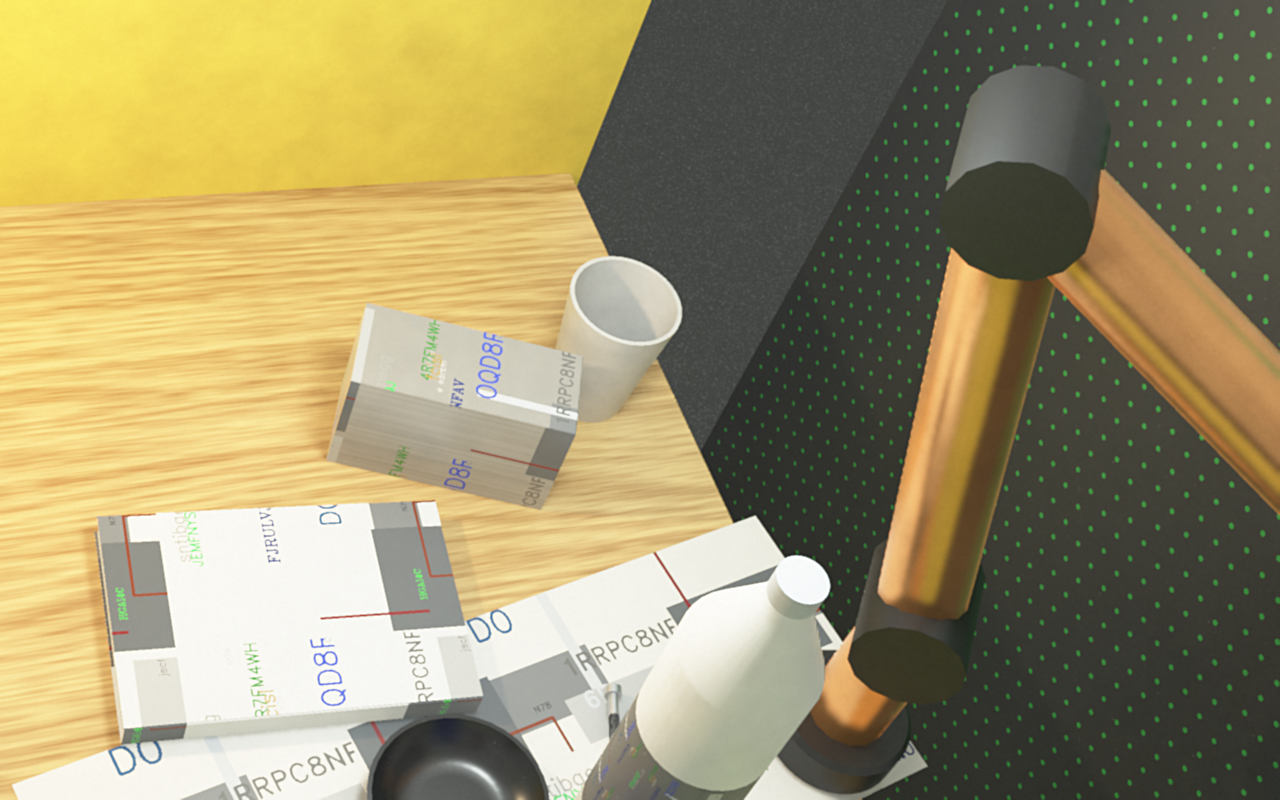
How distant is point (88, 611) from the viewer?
123.2 cm

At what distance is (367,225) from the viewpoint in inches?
59.71

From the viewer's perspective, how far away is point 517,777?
48.74 inches

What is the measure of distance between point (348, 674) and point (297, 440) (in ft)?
0.67

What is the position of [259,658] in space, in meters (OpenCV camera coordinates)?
(-0.243, 0.165, 1.226)

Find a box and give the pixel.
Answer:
(456,407)

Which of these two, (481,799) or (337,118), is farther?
(337,118)

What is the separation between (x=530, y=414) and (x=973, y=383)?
1.247 ft

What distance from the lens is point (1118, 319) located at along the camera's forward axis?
967mm

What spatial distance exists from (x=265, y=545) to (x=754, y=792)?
368 mm

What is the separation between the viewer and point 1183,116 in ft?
4.67

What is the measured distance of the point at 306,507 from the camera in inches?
51.53

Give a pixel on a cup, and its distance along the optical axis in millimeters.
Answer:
(622,314), 1457 millimeters

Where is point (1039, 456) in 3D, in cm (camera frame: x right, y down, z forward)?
(33.5, 4.7, 161.3)

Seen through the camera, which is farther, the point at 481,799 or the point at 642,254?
the point at 642,254

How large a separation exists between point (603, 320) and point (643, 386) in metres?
0.07

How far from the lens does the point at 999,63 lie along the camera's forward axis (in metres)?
1.60

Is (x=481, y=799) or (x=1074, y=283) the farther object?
(x=481, y=799)

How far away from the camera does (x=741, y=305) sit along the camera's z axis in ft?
8.11
